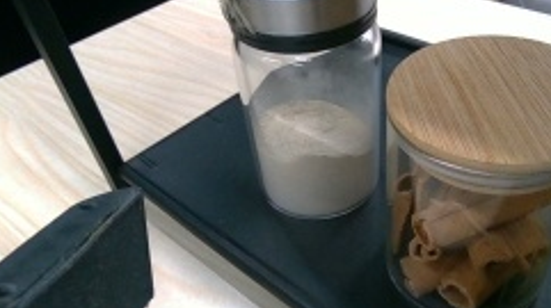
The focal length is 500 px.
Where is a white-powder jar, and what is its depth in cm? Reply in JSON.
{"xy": [309, 83], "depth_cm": 17.4}
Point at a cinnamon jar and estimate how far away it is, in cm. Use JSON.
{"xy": [488, 176], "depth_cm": 12.8}
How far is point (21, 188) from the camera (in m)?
0.268
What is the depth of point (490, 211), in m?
0.142
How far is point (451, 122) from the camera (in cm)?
13.1
